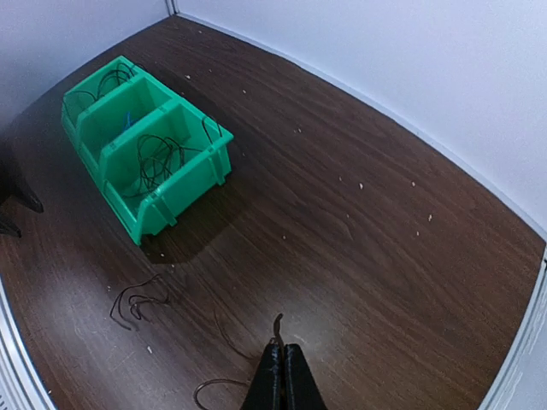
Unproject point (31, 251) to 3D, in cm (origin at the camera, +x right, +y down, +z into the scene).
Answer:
(-41.0, 8.0, 35.6)

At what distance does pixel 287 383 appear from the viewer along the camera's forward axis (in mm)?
69

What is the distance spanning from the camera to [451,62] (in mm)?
348

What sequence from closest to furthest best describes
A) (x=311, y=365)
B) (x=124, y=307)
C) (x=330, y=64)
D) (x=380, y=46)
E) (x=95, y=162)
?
1. (x=311, y=365)
2. (x=124, y=307)
3. (x=95, y=162)
4. (x=380, y=46)
5. (x=330, y=64)

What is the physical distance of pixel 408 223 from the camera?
14.91 inches

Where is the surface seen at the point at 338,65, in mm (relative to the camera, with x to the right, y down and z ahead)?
(119, -271, 519)

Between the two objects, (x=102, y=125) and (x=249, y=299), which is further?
(x=102, y=125)

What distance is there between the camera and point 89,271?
345 mm

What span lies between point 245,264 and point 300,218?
95mm

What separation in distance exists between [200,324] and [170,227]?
0.139 meters

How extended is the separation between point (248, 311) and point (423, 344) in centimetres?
22.1

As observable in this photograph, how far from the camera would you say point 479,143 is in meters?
0.396

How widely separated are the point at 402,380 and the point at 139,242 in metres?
0.365

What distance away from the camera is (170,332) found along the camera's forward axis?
31.0cm

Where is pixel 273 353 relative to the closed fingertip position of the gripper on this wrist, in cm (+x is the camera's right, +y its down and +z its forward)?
(-0.3, -0.7, -0.9)

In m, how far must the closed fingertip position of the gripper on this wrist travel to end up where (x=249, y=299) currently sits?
0.251

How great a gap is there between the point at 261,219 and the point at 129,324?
0.224 meters

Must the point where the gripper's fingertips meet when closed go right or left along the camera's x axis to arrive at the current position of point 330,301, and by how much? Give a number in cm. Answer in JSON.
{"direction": "right", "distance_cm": 6.1}

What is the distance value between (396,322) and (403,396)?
0.095 meters

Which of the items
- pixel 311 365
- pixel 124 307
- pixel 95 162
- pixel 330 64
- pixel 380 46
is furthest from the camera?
pixel 330 64

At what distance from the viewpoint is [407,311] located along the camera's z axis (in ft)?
1.047

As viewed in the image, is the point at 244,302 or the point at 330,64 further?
the point at 330,64

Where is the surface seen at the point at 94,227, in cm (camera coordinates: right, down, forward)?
(-27.8, 3.7, 37.9)

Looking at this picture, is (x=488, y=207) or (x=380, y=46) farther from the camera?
(x=380, y=46)

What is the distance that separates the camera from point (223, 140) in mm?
352

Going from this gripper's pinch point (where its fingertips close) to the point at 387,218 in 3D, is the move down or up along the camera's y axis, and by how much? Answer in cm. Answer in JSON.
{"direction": "up", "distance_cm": 3.4}

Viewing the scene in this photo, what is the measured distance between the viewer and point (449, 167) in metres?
0.427
